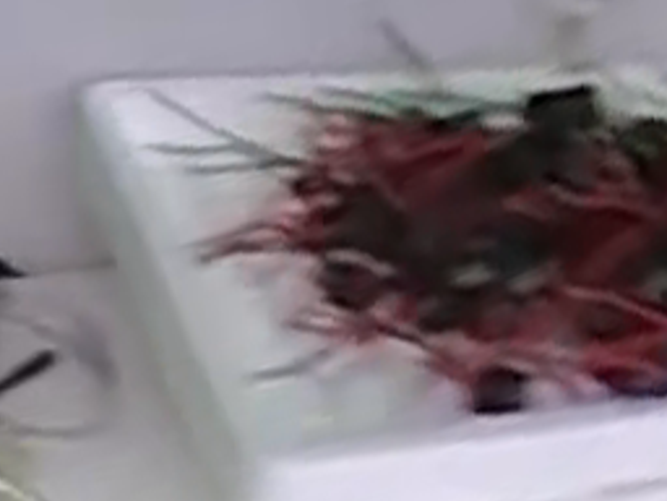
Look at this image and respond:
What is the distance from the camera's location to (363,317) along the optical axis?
0.449 metres

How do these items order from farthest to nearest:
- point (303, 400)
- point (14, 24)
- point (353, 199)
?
point (14, 24), point (353, 199), point (303, 400)

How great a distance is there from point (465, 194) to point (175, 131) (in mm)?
82

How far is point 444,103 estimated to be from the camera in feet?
1.674

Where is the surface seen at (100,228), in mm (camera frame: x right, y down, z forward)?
(-65, -6, 536)

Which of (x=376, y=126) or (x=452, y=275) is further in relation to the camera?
(x=376, y=126)

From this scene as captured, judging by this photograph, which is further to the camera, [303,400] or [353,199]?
[353,199]

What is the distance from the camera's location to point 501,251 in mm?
473

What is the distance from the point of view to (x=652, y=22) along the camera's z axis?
61.6 cm

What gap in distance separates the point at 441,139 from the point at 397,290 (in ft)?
0.196

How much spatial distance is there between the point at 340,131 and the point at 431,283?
69 millimetres

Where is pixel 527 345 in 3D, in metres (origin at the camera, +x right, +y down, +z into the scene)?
(0.046, 0.022, 0.456)

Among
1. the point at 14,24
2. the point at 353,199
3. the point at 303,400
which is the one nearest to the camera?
the point at 303,400

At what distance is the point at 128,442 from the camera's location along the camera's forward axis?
469mm

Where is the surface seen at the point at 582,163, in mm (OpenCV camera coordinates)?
(62, -22, 488)

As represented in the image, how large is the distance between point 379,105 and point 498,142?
0.132 feet

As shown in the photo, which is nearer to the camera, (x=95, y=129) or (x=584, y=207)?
(x=584, y=207)

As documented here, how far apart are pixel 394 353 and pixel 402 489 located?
0.037 m

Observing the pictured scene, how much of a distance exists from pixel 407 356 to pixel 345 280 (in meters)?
0.028

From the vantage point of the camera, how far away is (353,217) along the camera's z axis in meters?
0.478

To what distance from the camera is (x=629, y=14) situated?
59.9cm

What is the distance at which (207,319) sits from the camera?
45.1cm

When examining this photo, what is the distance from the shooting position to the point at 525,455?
1.421 ft
